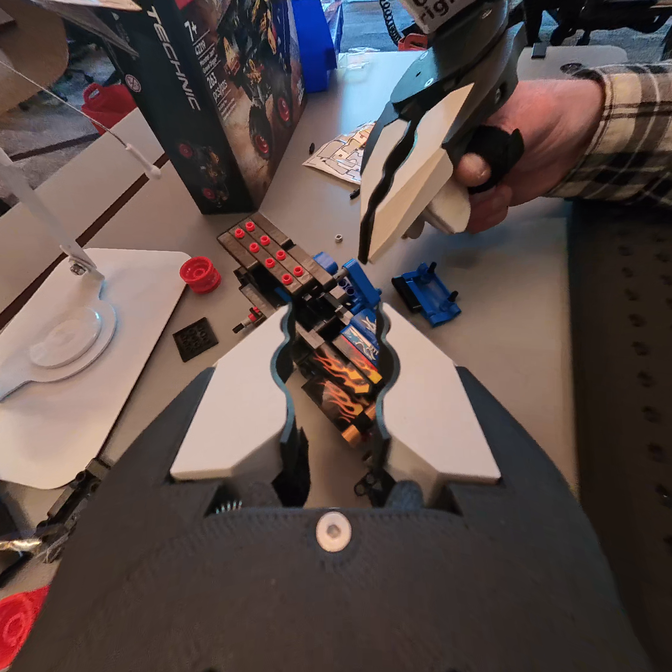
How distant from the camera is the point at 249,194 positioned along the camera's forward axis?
307mm

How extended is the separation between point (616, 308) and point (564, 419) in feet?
0.29

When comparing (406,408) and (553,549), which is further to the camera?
(406,408)

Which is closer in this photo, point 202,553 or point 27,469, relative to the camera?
point 202,553

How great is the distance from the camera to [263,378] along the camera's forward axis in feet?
0.29

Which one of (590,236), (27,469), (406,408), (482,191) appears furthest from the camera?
(590,236)

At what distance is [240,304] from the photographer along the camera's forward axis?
0.864 ft

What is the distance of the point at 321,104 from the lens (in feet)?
1.42

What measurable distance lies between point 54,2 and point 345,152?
0.26 m

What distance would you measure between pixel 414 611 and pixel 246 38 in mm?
407

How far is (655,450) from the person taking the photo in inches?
6.02

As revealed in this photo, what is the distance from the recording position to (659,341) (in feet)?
0.59

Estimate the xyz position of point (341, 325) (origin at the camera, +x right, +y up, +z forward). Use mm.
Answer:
(3, 6, 165)

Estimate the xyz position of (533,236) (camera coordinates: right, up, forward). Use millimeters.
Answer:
(182, 92, 260)

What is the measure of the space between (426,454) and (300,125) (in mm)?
486

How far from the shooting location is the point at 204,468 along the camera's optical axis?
0.206ft

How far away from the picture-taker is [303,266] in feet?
0.52

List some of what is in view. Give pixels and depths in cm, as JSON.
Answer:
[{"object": "red wheel hub", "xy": [199, 275], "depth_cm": 27.0}, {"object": "loose blue panel", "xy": [425, 294], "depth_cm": 24.0}, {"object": "partly built Lego truck", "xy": [269, 254], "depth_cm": 16.4}]
